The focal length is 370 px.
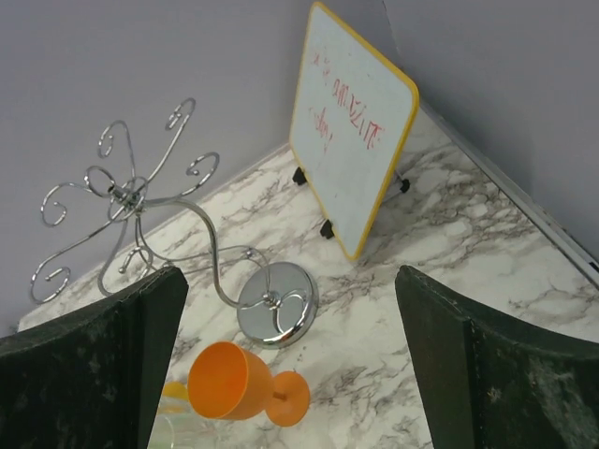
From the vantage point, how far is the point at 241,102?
0.733 m

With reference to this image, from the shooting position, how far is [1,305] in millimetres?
923

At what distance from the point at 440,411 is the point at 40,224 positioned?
91.9 cm

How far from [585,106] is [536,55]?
7.3 centimetres

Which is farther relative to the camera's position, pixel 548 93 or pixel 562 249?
pixel 562 249

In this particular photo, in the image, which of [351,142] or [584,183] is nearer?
[584,183]

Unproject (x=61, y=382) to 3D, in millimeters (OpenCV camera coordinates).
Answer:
(-49, 32, 74)

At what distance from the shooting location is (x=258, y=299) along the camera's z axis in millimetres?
610

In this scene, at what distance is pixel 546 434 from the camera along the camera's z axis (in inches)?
2.40

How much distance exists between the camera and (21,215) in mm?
759

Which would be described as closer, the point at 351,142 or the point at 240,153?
the point at 351,142

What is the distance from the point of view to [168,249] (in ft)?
2.710

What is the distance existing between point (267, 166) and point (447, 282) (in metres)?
0.468

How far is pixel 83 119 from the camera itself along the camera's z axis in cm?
65.4

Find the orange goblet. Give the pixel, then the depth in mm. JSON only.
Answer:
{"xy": [234, 379], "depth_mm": 450}

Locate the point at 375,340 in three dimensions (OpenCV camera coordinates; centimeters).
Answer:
(10.4, 16.1, 51.7)

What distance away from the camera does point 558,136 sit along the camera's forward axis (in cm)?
42.3

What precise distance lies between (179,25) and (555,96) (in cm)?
55.3
